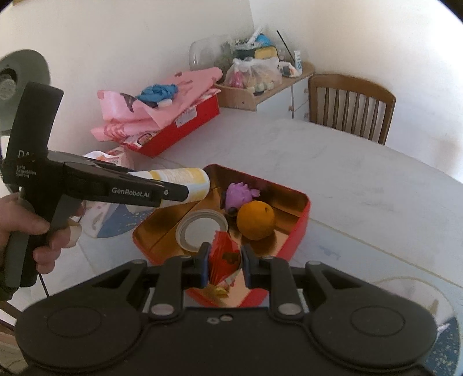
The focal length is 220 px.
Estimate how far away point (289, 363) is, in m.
0.036
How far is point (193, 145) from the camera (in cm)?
54.3
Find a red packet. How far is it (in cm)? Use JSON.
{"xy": [224, 256], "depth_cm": 12.0}
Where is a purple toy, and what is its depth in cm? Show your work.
Pixel: (238, 195)
Endpoints: (222, 208), (248, 187)
Size in the image = sqrt((248 - 222)^2 + (208 - 187)^2) = 33 px
Physical size ≈ 4.9 cm
Depth = focal length * physical size / size in the image = 220 * 4.9 / 33 = 32.7 cm
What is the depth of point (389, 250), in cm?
24.5
